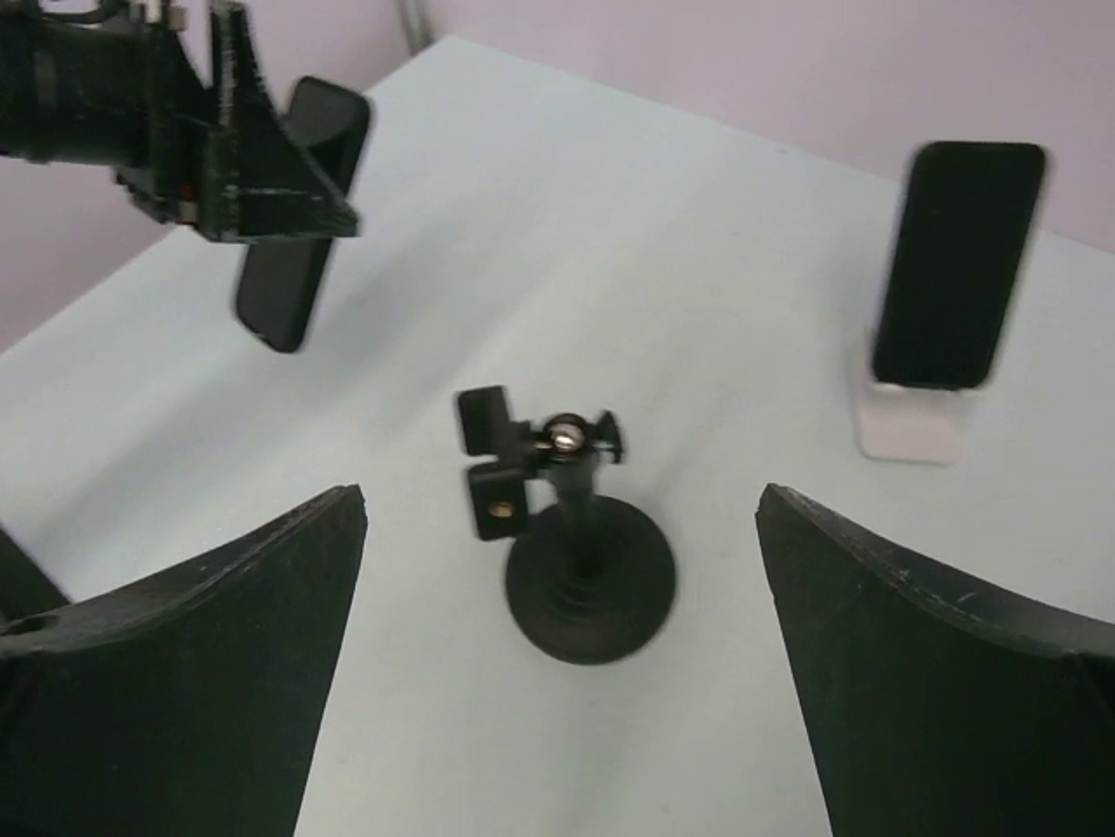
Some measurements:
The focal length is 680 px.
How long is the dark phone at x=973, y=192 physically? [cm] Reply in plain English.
It's about 14.7 cm long.

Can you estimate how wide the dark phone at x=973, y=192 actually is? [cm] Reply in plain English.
It's about 7.2 cm across.

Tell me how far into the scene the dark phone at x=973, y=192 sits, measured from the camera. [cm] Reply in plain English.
Around 39.2 cm.

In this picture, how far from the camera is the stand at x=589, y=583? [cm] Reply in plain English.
The stand at x=589, y=583 sits about 42.7 cm away.

